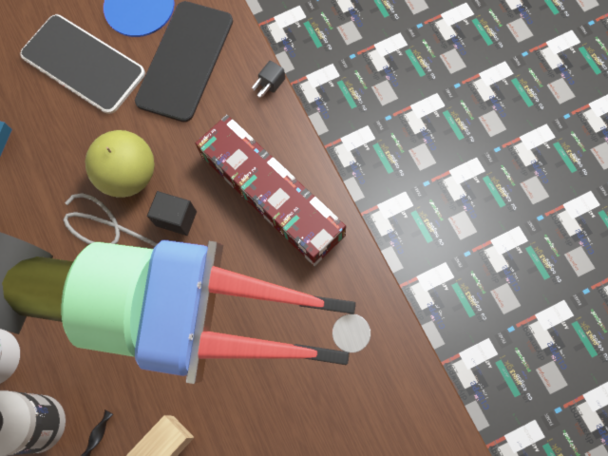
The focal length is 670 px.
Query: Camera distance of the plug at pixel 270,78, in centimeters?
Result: The distance between the lens and the plug at pixel 270,78 is 75.7 centimeters.
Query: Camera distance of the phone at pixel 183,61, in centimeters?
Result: The distance between the lens and the phone at pixel 183,61 is 78.8 centimeters.
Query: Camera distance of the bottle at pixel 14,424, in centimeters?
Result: The distance between the lens and the bottle at pixel 14,424 is 59.2 centimeters.
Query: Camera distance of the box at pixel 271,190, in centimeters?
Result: The distance between the lens and the box at pixel 271,190 is 70.3 centimeters.
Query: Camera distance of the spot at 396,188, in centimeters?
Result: The distance between the lens and the spot at 396,188 is 140.5 centimeters.
